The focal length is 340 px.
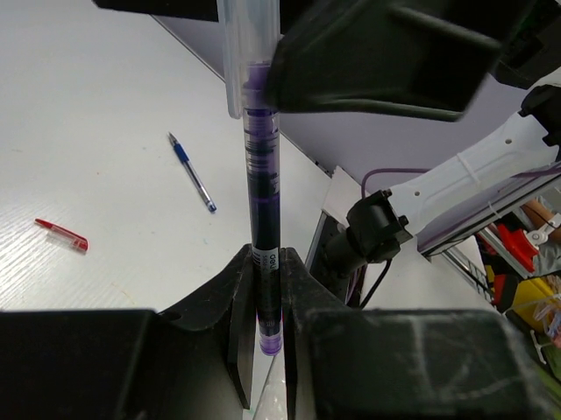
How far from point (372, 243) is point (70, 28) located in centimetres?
53.5

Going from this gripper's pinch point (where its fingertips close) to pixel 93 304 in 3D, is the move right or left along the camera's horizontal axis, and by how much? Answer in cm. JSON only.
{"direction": "left", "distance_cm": 16.5}

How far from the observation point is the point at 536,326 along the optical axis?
334.5 centimetres

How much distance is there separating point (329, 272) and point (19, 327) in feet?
1.709

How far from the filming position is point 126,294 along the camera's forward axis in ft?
1.085

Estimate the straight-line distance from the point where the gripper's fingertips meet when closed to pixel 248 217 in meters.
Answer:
0.362

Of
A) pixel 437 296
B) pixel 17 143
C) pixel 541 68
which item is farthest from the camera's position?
pixel 437 296

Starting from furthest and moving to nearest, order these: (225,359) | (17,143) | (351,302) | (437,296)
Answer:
(437,296) → (351,302) → (17,143) → (225,359)

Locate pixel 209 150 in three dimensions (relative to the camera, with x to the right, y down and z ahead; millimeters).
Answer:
(-116, -102, 539)

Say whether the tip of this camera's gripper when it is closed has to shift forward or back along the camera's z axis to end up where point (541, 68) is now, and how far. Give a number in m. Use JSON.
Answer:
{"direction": "forward", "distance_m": 0.067}

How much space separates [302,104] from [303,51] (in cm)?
1.1

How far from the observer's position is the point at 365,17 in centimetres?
7.4

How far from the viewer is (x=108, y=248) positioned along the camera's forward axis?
13.58 inches

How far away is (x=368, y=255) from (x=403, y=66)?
413mm

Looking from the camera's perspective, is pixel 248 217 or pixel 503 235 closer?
pixel 248 217

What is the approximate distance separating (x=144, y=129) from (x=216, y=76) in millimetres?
277

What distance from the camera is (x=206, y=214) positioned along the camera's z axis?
457 mm

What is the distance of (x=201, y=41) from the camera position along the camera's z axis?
0.722m

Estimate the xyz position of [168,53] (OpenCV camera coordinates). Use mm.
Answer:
(-210, -296, 626)

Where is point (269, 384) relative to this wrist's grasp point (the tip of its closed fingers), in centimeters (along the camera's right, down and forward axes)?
(-0.9, 16.9, 22.2)

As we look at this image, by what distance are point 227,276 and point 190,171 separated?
0.400 m

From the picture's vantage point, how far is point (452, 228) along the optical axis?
0.775m

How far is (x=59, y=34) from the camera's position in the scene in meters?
0.474

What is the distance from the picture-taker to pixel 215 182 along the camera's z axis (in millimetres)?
504

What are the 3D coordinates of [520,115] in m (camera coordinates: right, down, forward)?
(0.287, -0.121, 0.410)

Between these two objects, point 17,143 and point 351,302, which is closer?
point 17,143

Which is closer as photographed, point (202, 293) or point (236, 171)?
point (202, 293)
